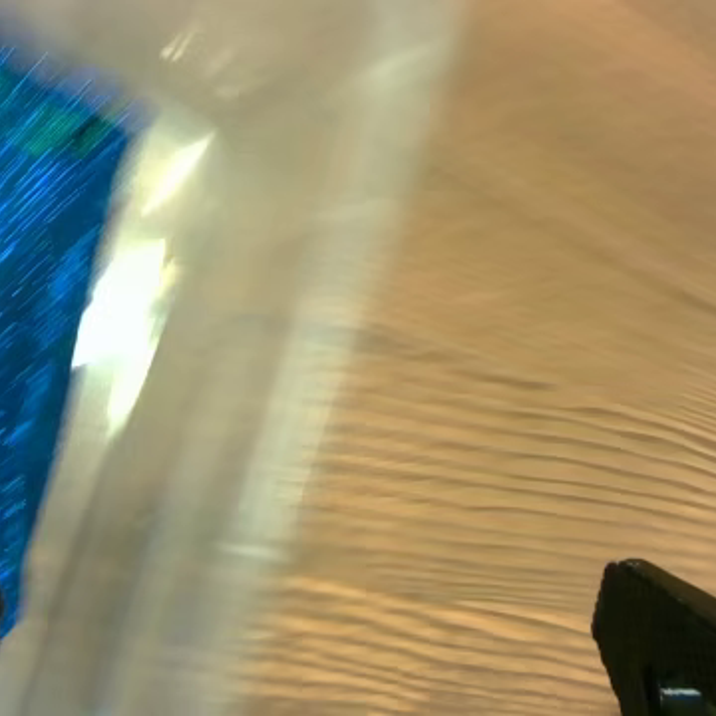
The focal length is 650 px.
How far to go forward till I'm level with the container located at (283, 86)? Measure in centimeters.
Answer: 25.1
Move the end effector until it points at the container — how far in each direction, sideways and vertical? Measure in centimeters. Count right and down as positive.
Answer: [-0.8, -6.1]
